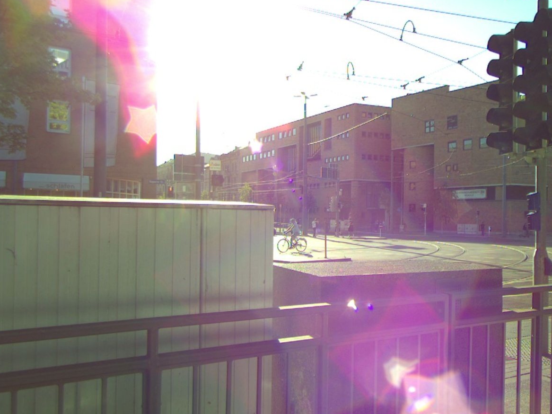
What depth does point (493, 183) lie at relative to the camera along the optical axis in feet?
202

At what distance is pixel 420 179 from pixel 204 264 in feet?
206

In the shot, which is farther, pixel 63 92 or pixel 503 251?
pixel 503 251

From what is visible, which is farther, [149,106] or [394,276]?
[149,106]

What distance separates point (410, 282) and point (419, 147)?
213 ft

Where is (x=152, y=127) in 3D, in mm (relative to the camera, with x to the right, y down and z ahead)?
(-7297, -4476, 28290)

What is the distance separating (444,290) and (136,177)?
24.4 metres

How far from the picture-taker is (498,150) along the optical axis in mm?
5255

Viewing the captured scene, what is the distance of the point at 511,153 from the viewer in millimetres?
5125

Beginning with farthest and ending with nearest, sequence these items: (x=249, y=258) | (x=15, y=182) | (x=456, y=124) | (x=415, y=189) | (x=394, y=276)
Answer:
1. (x=415, y=189)
2. (x=456, y=124)
3. (x=15, y=182)
4. (x=249, y=258)
5. (x=394, y=276)

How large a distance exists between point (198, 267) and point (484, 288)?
25.7 feet

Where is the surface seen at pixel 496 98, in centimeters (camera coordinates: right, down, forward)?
(251, -119, 514)

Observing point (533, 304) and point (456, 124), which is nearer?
point (533, 304)

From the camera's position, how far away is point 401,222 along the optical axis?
238 feet

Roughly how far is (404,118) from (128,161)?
55.7 meters

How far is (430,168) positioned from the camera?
7201cm

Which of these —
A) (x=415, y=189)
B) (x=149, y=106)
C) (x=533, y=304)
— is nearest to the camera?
(x=533, y=304)

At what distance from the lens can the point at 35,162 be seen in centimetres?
2577

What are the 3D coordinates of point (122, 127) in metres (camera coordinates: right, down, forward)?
(-8.75, -4.41, 27.58)

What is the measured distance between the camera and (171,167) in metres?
32.8

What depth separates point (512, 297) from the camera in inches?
348

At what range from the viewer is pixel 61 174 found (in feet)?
85.6

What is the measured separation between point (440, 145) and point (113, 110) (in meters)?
53.2
